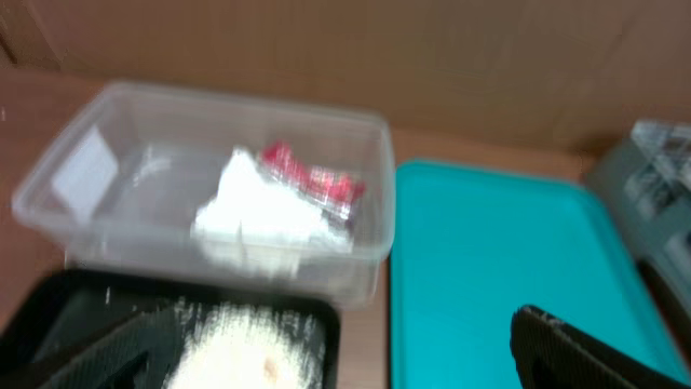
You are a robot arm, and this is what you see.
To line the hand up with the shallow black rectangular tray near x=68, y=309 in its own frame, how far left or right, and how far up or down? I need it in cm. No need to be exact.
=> left: 26 centimetres / down: 17 centimetres
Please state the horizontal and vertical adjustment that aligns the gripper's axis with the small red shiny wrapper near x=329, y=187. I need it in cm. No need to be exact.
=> left: 2 centimetres / down: 11 centimetres
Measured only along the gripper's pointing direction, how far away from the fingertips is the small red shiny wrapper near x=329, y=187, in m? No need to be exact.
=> 0.32 metres
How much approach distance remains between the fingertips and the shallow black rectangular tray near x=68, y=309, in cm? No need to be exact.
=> 18 centimetres
